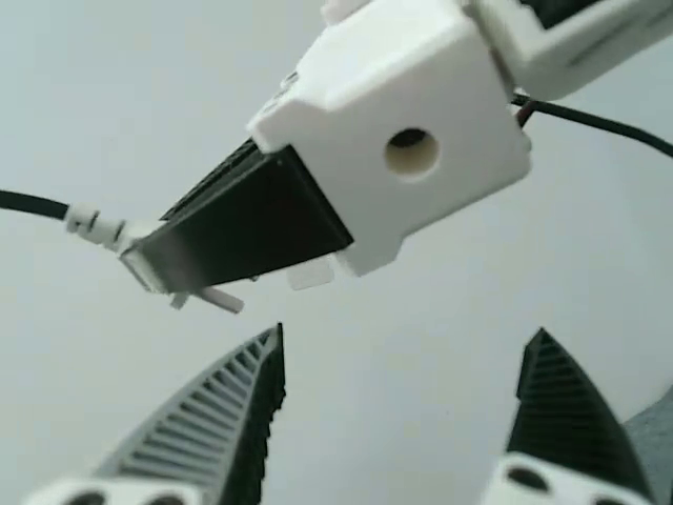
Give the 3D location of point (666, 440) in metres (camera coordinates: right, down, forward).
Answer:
(0.403, 0.227, 0.578)

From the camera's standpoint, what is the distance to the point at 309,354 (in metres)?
0.535

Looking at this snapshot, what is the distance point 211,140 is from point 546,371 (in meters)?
0.496

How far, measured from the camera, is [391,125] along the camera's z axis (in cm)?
7.4

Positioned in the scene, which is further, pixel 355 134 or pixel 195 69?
pixel 195 69

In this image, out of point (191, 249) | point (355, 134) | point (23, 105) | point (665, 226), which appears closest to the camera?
point (355, 134)

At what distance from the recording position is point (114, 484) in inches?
2.73

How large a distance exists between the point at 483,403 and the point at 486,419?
2.0cm

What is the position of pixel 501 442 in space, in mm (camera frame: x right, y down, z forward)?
(207, 236, 599)

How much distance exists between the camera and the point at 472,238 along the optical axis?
2.040ft

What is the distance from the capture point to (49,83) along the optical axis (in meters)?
0.495

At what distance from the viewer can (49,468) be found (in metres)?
0.446

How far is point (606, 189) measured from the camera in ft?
2.289

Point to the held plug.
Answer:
(140,267)

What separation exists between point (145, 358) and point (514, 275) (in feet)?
1.527

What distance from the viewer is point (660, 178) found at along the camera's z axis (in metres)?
0.735

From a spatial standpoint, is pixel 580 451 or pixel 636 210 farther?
pixel 636 210

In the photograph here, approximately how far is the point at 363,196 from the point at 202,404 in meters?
0.050
